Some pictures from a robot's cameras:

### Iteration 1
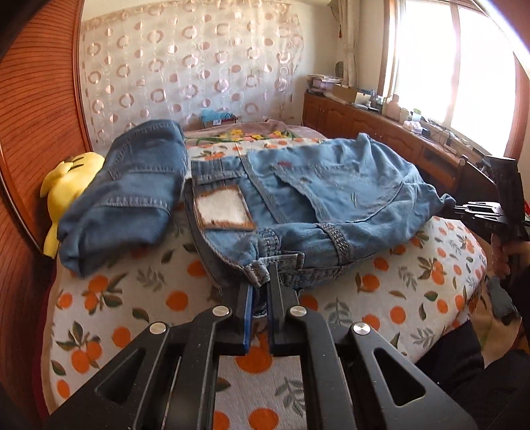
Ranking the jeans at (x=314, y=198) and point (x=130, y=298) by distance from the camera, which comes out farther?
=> The jeans at (x=314, y=198)
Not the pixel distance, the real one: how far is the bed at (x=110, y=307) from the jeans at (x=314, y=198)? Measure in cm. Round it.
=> About 24 centimetres
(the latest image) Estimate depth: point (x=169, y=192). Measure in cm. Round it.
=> About 21 centimetres

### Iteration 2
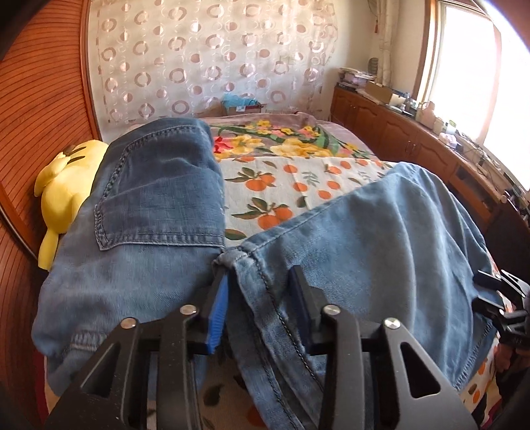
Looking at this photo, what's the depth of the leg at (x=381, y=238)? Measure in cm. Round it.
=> About 15 centimetres

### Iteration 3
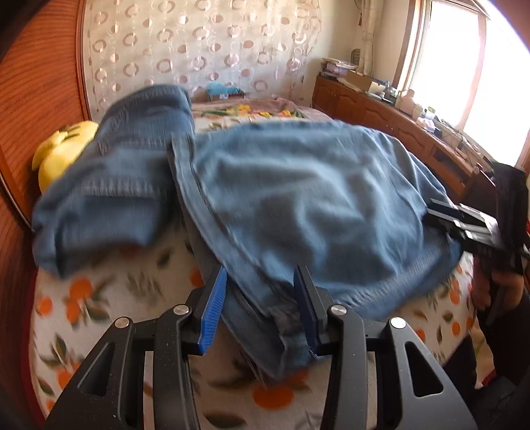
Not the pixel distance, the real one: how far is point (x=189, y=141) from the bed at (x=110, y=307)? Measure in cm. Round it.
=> About 15 centimetres
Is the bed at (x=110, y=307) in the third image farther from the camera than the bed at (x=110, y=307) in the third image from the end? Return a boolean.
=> False
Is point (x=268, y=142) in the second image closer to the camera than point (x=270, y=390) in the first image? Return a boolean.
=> False
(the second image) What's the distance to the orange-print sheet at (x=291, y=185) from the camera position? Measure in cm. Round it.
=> About 26 centimetres
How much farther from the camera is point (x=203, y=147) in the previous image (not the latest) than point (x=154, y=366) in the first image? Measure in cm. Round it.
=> 15 centimetres
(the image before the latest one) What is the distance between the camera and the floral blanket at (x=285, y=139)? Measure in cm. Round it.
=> About 96 centimetres
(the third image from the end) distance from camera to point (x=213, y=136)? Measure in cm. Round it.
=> About 116 centimetres
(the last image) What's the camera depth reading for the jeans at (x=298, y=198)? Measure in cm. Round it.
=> About 16 centimetres
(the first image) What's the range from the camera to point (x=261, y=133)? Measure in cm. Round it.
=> About 124 centimetres
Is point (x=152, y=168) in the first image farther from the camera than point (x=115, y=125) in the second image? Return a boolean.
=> False
